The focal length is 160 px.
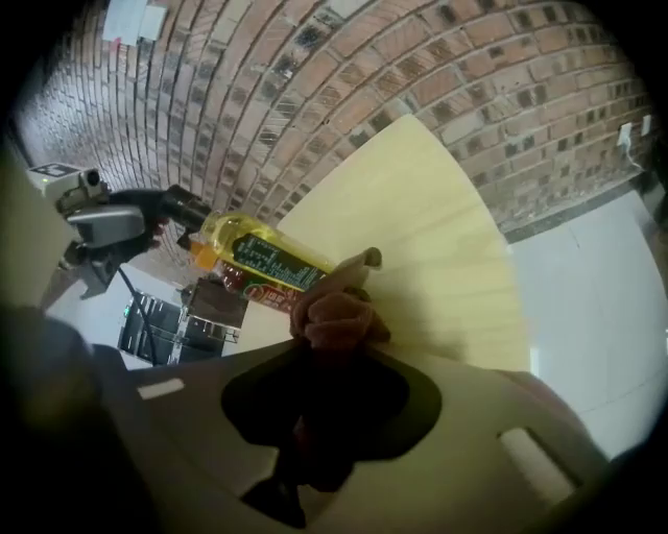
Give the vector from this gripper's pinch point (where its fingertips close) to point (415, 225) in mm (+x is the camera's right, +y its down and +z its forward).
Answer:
(87, -88, 38)

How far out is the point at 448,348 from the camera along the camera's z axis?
8.4 cm

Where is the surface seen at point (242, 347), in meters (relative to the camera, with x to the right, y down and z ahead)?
(-0.273, 0.258, 0.394)

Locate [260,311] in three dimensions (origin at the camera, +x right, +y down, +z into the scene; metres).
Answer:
(-0.198, 0.134, 0.387)

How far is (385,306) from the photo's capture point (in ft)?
0.445

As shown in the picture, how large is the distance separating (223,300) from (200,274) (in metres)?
0.478

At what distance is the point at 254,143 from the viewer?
0.356 meters

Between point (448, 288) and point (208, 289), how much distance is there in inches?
80.53

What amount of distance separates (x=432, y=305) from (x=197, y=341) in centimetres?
500.1

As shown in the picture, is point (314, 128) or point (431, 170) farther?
point (314, 128)

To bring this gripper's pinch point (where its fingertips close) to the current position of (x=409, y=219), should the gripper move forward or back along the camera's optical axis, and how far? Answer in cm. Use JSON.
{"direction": "forward", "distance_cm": 4.7}

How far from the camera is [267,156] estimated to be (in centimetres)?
39.5

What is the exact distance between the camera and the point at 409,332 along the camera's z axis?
109mm

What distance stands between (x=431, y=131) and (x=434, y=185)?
29.6cm

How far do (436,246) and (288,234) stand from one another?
0.414 metres

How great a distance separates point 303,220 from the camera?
414 millimetres

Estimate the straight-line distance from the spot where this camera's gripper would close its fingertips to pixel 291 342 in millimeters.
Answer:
26

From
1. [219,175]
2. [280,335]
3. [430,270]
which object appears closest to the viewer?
[430,270]

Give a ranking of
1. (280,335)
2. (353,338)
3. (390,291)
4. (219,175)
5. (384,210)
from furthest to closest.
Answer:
(219,175) → (280,335) → (384,210) → (390,291) → (353,338)

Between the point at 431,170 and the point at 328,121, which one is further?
the point at 328,121

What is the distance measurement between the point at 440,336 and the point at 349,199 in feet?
0.808

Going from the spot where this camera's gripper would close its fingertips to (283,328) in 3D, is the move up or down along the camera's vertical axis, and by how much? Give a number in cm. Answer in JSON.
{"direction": "down", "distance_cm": 6.7}

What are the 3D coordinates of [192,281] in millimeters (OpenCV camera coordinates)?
(-2222, 314, 1962)

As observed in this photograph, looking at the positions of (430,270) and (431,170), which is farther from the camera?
(431,170)

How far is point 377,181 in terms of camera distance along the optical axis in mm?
228

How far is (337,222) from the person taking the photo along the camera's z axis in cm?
26.6

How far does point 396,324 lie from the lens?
12.0 cm
